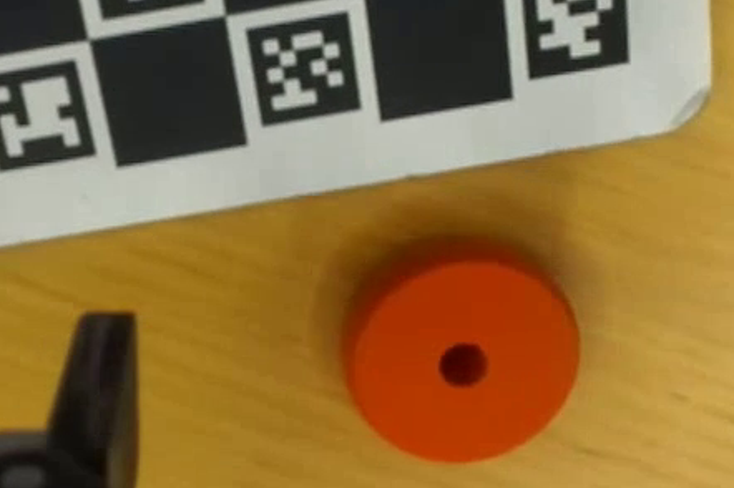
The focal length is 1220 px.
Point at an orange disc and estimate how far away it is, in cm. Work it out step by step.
Position in the image: (465, 329)
Opposite edges: (346, 356), (578, 356)
Span in the image = 578 - 346 = 232 px
True span ~ 3.7 cm
Distance = focal length * true span / span in the image = 1220 * 3.7 / 232 = 19.5 cm
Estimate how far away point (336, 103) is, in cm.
18.1
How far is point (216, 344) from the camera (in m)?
0.201
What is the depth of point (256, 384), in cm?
20.4
